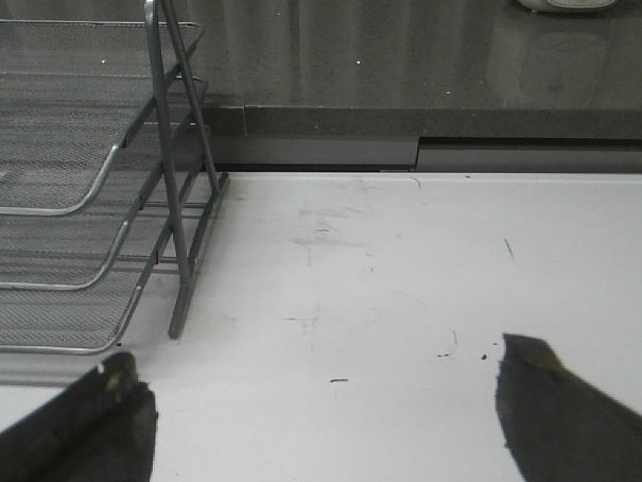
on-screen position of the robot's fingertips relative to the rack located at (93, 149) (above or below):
below
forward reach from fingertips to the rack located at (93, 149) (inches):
13.1
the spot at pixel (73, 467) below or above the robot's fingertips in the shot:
below
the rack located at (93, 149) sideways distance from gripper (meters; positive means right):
-0.184
